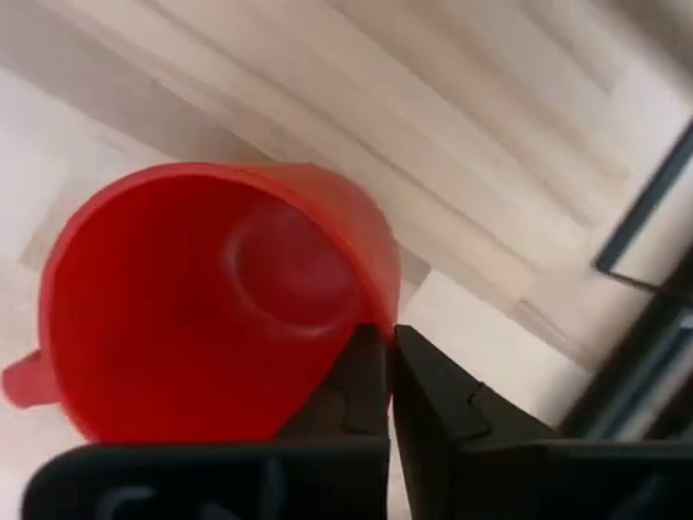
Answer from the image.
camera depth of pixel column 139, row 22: 19 centimeters.
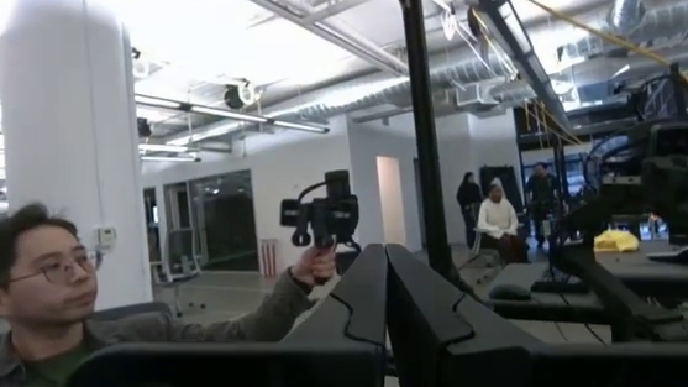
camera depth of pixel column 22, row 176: 172 centimeters.
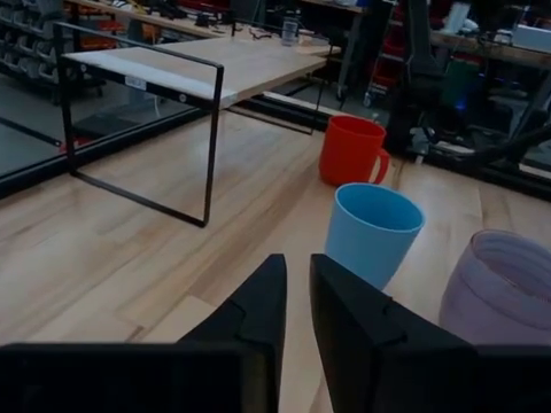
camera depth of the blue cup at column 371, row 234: 29 centimeters.
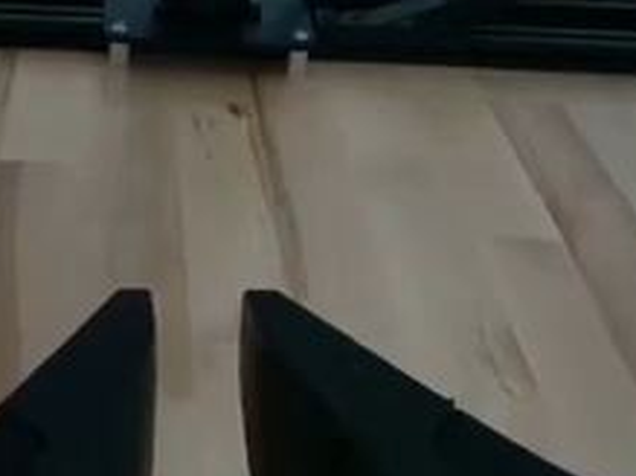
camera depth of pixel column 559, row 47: 61 centimeters.
